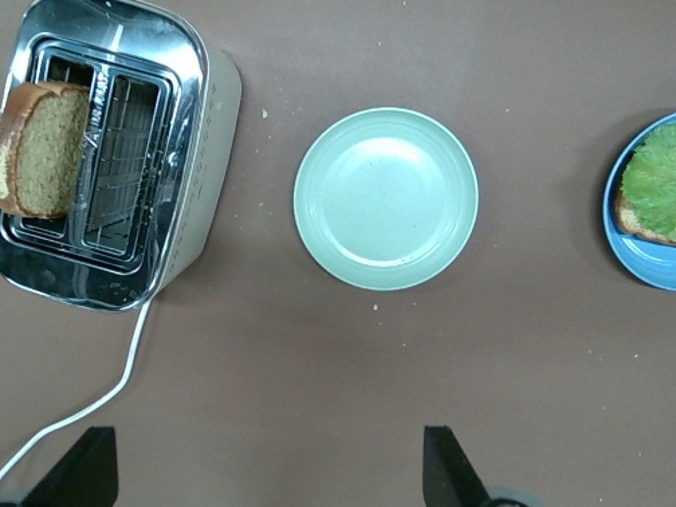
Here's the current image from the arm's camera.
Q1. With pixel x increasing to the right, is the toaster's x-coordinate minus the image centre's x positive or negative?
A1. negative

Q2. Tapping the toaster on its left edge sends it which way, toward the centre or away from the centre of the image?
A2. toward the centre

